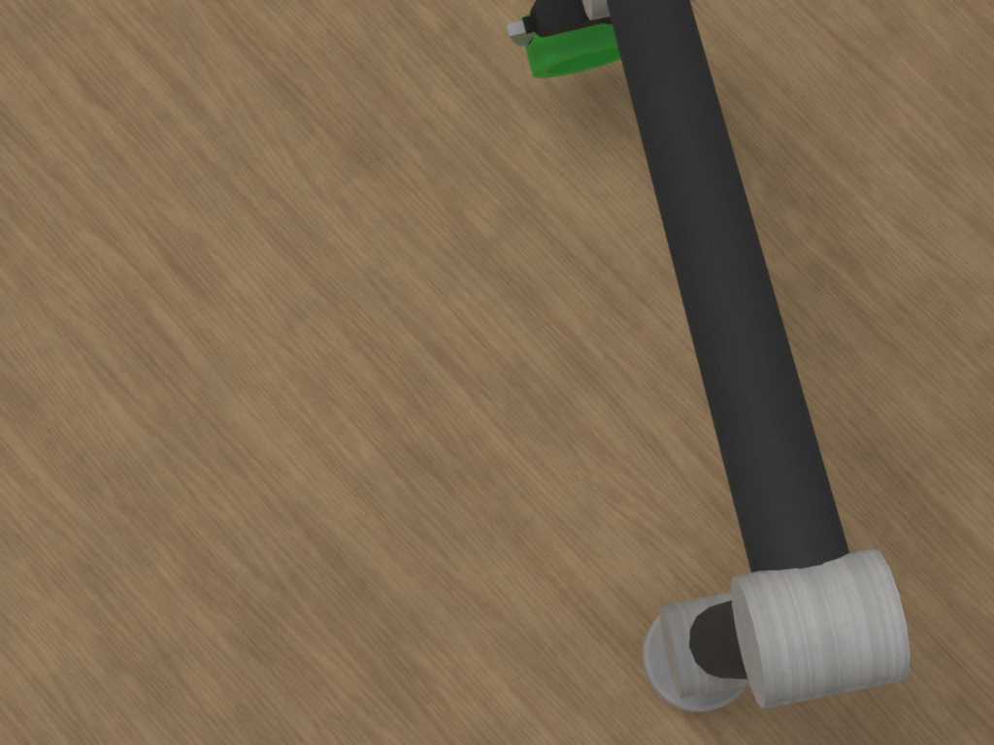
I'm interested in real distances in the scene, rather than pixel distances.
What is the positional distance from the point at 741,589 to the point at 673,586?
2.153ft

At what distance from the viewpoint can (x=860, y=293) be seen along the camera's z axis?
68.02 inches

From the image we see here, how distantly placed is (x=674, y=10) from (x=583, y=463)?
0.547m

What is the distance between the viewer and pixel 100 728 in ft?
5.390

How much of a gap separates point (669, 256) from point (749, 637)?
2.505 ft

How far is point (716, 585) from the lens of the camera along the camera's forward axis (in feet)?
5.472

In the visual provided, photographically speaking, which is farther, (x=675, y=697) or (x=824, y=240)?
(x=824, y=240)

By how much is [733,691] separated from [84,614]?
595 millimetres

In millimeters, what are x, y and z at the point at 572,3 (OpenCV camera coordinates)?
(60, -296, 1451)

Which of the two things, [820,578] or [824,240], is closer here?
[820,578]

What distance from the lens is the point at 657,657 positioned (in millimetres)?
1619

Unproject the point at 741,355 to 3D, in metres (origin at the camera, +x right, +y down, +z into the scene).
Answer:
(0.149, -0.010, 1.103)

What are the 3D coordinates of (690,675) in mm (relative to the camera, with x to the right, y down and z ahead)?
(153, 240, 1434)

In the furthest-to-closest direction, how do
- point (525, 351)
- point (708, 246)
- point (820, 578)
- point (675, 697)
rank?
1. point (525, 351)
2. point (675, 697)
3. point (708, 246)
4. point (820, 578)

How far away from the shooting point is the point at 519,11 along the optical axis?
1793 millimetres

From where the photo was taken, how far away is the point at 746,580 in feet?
3.346

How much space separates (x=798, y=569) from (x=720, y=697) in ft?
2.025

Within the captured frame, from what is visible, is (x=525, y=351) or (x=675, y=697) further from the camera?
(x=525, y=351)

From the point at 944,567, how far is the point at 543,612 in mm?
373

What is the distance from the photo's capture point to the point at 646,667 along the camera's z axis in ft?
5.319

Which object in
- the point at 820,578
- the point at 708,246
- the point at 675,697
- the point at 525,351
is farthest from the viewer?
the point at 525,351

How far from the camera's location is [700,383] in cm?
170.9

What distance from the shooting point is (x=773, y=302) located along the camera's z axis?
1.137 m
